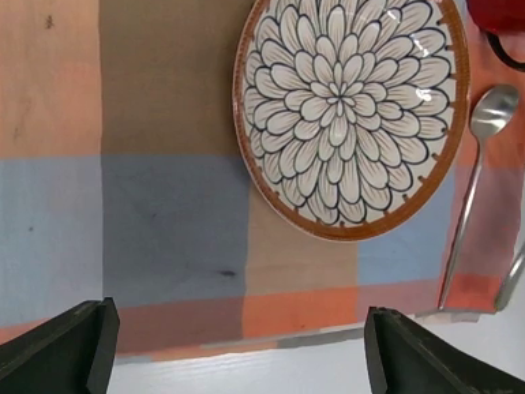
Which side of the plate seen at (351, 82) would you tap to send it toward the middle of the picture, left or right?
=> Right.
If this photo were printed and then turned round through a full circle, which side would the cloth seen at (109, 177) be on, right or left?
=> Left.
